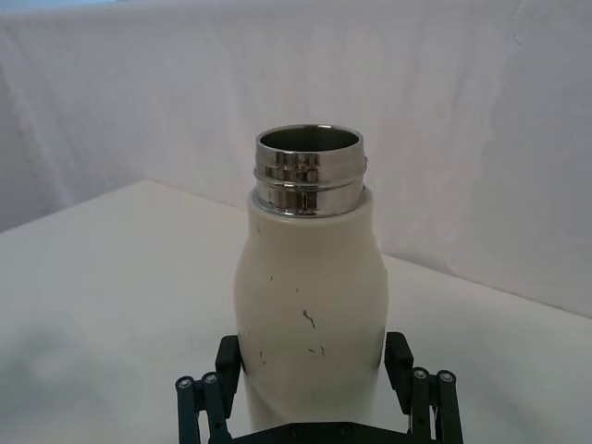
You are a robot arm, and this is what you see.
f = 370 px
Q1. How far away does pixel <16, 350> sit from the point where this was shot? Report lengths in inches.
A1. Its depth is about 14.3in.

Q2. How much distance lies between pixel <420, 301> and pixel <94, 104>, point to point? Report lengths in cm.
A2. ~70.6cm

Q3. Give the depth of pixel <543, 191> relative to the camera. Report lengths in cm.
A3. Roughly 34.5cm from the viewpoint.

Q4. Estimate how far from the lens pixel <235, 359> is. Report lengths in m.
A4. Somewhere near 0.157m.

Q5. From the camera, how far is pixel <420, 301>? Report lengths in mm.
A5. 405mm from the camera.

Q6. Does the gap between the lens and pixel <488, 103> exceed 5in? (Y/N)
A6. Y

